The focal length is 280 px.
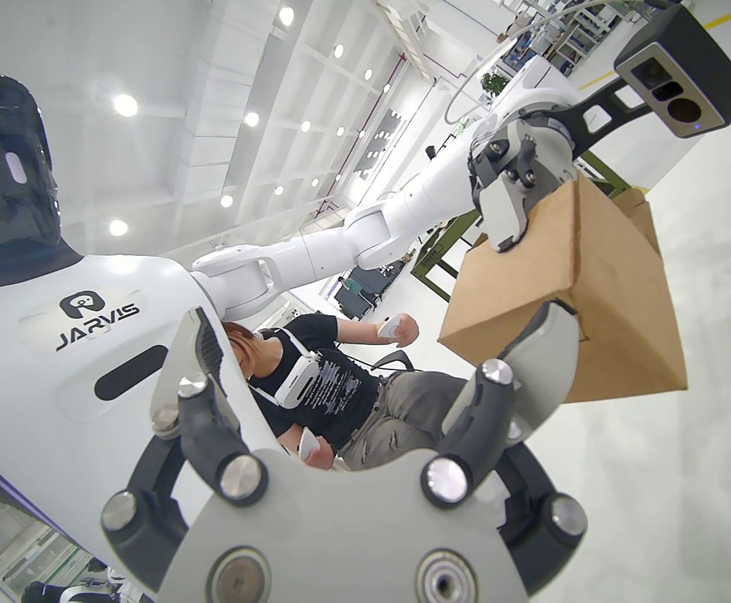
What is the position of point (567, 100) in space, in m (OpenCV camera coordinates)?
(0.189, -0.168, 0.216)

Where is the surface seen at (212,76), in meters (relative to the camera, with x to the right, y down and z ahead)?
(-1.707, -2.697, 3.243)

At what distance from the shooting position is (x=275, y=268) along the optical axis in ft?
1.604

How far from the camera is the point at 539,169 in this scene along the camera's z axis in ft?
0.557

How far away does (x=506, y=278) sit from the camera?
136mm

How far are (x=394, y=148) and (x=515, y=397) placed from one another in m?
6.714

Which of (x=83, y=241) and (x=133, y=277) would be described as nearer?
(x=133, y=277)

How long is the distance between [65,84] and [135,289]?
3.707 metres

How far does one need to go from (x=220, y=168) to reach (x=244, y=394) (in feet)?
15.400

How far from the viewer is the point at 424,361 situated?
2566 millimetres

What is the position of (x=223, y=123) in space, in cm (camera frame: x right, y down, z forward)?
(-178.2, -238.9, 375.4)

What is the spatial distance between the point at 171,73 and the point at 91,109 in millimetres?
974

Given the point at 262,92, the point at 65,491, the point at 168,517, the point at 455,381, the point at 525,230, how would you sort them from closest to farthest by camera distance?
the point at 168,517
the point at 525,230
the point at 65,491
the point at 455,381
the point at 262,92

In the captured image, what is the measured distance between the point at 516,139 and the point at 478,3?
22.594 feet

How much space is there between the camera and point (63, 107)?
93.73 inches

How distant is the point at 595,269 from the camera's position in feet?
0.329

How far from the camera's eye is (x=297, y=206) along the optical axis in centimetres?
627.1

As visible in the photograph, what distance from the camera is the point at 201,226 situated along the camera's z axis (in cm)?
459.8

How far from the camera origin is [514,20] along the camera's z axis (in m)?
4.234

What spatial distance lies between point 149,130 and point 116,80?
2.030ft

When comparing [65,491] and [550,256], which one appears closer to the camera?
[550,256]

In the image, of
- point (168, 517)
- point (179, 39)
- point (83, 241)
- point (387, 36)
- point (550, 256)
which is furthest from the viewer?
point (387, 36)

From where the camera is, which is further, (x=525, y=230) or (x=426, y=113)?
(x=426, y=113)
